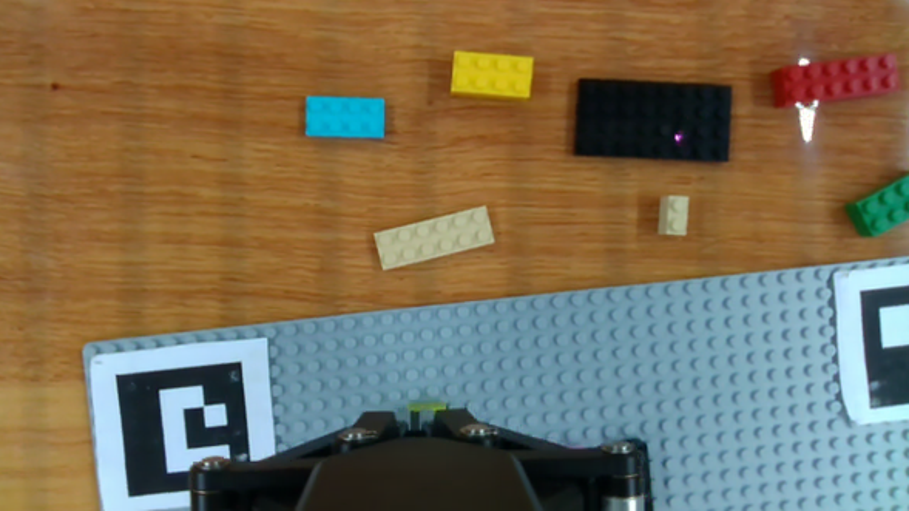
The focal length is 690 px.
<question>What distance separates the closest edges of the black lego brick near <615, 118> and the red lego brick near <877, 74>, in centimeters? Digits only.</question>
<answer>1.6</answer>
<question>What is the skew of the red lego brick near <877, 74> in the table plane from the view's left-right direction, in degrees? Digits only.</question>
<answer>7</answer>
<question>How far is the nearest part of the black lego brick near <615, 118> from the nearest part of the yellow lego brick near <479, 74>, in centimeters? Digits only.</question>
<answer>2.1</answer>
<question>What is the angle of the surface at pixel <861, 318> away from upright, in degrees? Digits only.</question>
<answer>87</answer>
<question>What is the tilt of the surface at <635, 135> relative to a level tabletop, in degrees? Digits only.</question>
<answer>2</answer>
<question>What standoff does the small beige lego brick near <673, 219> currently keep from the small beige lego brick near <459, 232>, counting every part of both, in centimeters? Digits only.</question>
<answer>6.8</answer>
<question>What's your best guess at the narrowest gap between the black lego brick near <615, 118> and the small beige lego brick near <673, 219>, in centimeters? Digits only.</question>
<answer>1.6</answer>
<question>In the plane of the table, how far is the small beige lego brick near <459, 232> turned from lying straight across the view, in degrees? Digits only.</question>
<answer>14</answer>
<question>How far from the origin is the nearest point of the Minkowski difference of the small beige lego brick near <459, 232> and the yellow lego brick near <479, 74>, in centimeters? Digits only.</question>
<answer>4.4</answer>
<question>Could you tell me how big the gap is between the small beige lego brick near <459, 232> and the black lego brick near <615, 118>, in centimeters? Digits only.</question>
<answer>4.4</answer>
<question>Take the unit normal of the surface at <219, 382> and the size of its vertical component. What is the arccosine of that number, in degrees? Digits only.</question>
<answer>1</answer>
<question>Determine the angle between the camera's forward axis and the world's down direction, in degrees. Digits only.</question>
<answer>4</answer>
